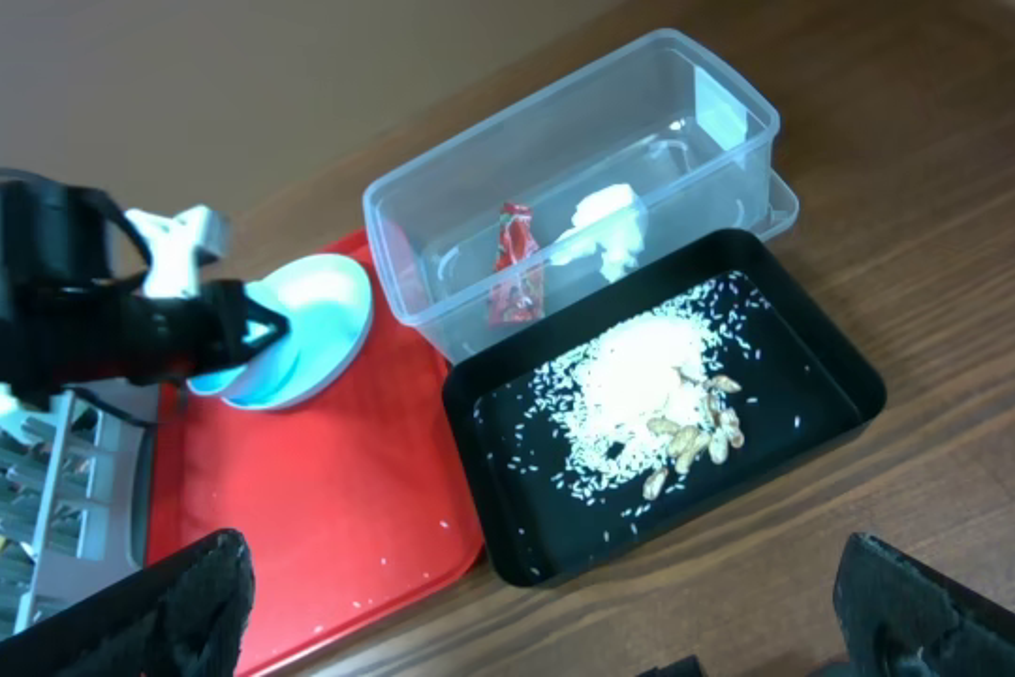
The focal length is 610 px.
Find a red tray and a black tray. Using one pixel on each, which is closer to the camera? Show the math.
Red tray: pixel (329, 476), depth ~ 50.7 cm
Black tray: pixel (809, 378), depth ~ 42.0 cm
Comparison: 42.0 < 50.7
Closer to the camera: black tray
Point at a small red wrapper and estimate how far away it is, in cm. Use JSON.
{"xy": [517, 298], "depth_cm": 45.9}
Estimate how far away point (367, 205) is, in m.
0.529
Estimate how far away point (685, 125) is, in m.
0.573
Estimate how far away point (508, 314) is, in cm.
47.5
